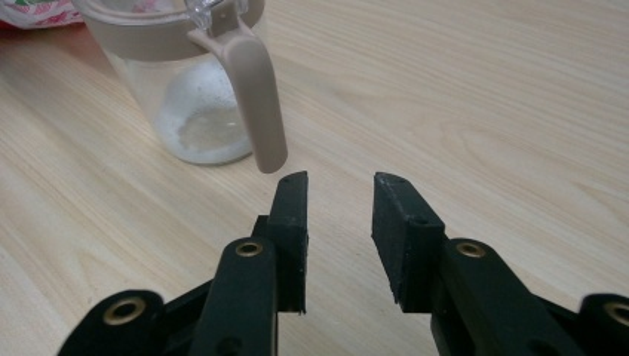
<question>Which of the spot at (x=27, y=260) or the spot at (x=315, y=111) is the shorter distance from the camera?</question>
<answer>the spot at (x=27, y=260)</answer>
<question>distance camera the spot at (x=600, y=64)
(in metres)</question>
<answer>0.245 meters</answer>
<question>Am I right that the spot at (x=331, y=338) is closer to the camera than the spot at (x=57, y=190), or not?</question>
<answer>yes</answer>
